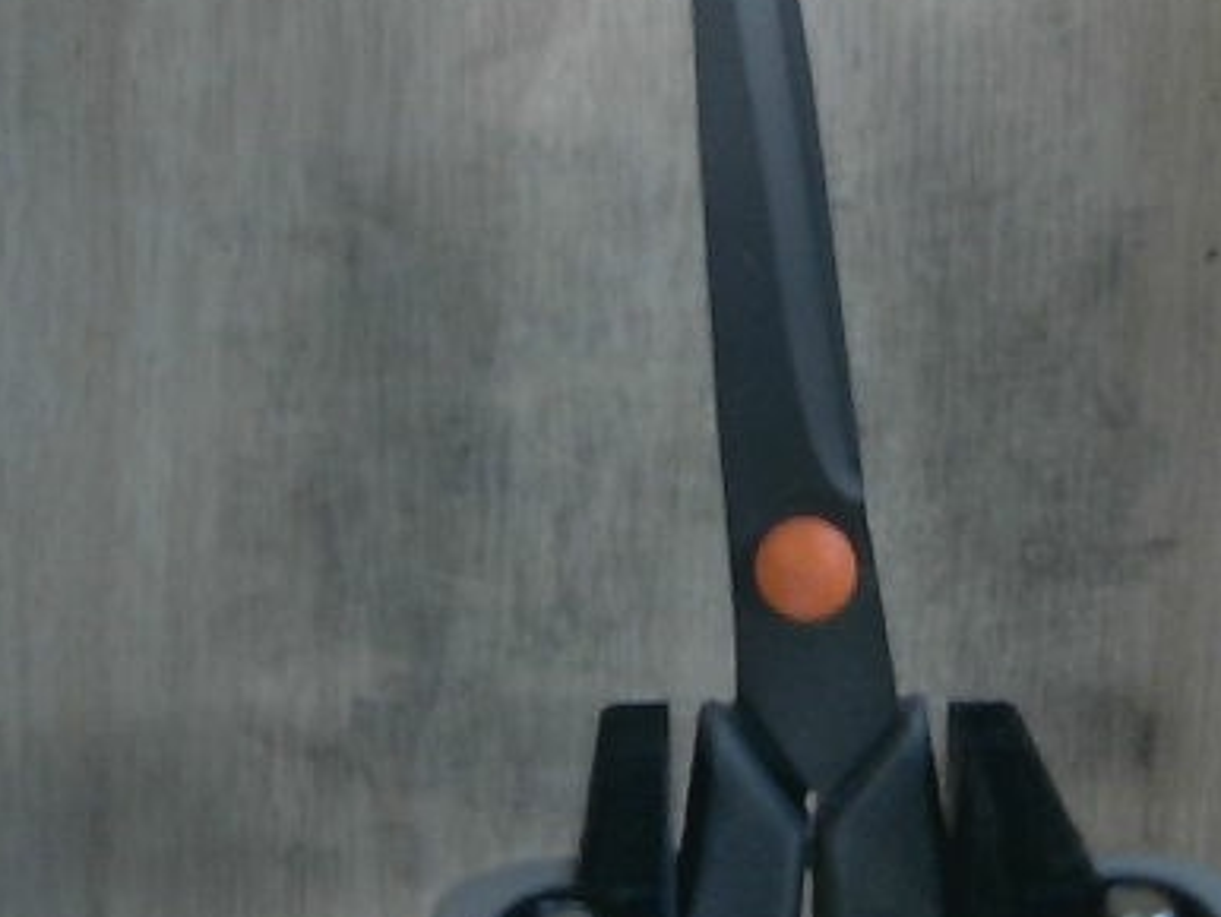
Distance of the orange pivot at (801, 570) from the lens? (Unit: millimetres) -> 141 millimetres.
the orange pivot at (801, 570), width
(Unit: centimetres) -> 1.0 centimetres.
